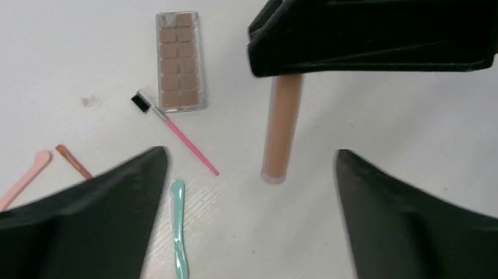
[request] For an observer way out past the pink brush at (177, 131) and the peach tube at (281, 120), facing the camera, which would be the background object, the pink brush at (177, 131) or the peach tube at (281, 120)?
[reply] the peach tube
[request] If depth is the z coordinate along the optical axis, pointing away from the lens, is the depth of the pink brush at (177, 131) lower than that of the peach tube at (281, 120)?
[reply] no
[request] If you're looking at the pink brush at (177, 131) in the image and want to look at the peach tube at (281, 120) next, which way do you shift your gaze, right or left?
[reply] right
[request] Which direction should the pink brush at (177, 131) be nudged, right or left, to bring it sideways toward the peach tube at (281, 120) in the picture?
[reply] right
